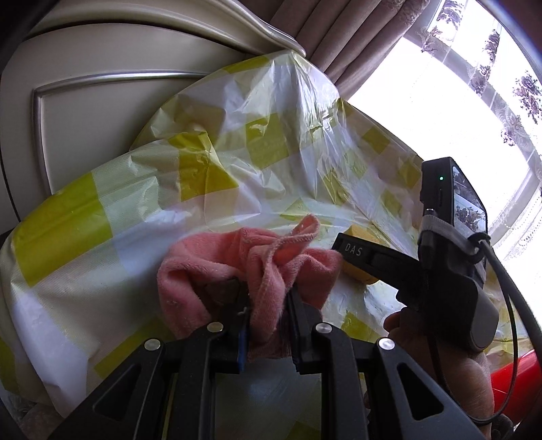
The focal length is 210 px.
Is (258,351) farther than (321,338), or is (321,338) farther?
(258,351)

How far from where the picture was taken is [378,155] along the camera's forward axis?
0.395 metres

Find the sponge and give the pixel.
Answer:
[356, 271]

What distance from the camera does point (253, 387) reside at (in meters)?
0.099

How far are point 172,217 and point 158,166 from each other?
0.114ft

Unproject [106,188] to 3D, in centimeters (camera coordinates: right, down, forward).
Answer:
(-8.3, -2.3, 8.3)

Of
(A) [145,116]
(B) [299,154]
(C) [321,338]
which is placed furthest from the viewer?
(B) [299,154]

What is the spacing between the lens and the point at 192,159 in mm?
125

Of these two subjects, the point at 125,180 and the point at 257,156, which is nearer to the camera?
the point at 125,180

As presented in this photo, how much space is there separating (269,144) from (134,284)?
0.189m

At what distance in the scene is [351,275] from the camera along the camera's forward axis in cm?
20.9

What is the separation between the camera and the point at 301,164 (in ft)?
0.832

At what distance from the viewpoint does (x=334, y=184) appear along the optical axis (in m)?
0.320

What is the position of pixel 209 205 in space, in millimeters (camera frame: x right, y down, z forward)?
(-44, -21, 155)

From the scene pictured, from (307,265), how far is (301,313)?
0.090 feet

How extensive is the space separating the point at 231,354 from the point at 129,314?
2.85 inches

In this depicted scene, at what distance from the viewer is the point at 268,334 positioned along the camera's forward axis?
8.4cm

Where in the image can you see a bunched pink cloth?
(244,261)

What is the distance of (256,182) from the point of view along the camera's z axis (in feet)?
0.691
